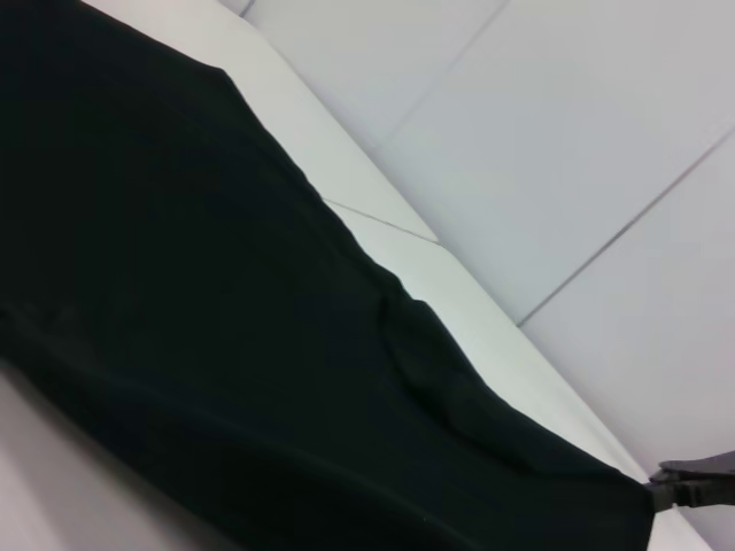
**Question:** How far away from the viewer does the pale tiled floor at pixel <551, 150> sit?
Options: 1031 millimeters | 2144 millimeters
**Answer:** 1031 millimeters

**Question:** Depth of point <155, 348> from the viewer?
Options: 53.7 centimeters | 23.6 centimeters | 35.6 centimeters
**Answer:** 35.6 centimeters

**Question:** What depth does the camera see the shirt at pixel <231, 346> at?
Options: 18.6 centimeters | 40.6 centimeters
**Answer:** 40.6 centimeters

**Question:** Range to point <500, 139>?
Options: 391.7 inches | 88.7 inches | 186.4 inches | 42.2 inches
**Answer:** 42.2 inches

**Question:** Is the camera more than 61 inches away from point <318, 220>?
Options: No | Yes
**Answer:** No

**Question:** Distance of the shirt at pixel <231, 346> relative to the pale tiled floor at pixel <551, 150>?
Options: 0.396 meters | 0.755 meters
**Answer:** 0.755 meters

